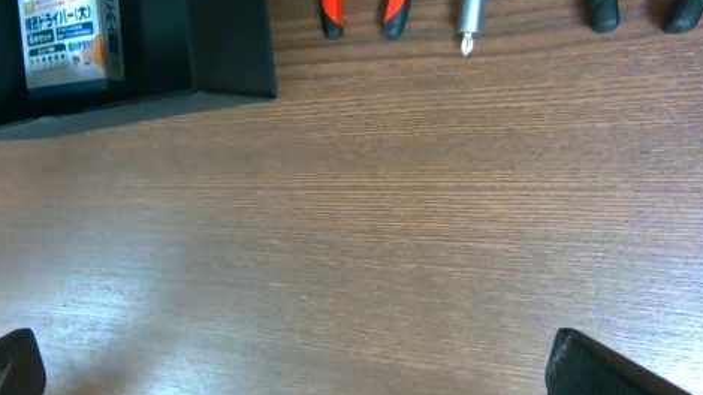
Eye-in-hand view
Question: Point (x=314, y=326) or point (x=690, y=237), farther from camera?
Answer: Point (x=314, y=326) is deeper.

Question: Which is closest to the camera between point (x=223, y=261) and point (x=655, y=316)?
Answer: That would be point (x=655, y=316).

Question: Is the distance from the camera to point (x=564, y=347) smaller than the distance from the camera to point (x=36, y=60)? Write 1 for yes and 0 for no.
Answer: 1

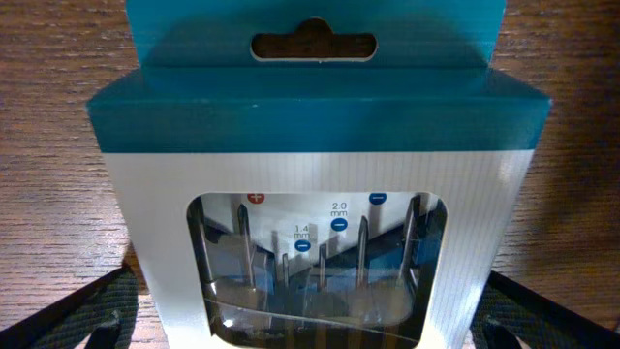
Question: Point (x=114, y=216) or point (x=60, y=15), farther from camera?
Answer: Point (x=114, y=216) is deeper.

Question: Is the distance from the camera to point (x=139, y=233) smaller than the distance from the camera to point (x=98, y=234)? Write 1 for yes and 0 for no.
Answer: 1

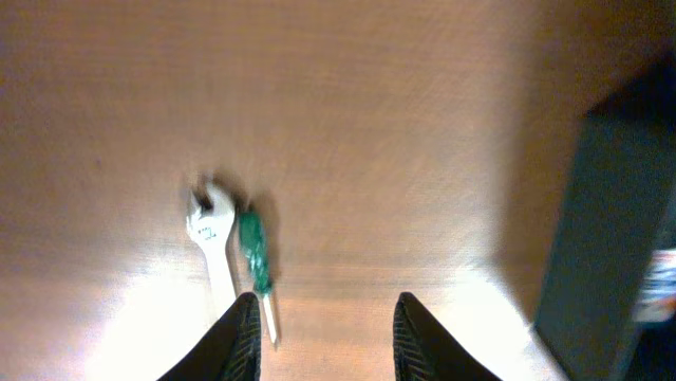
Question: Is the distance from the camera to point (x=474, y=287) smaller than the distance from the camera to point (x=633, y=111)? Write 1 for yes and 0 for no.
Answer: 0

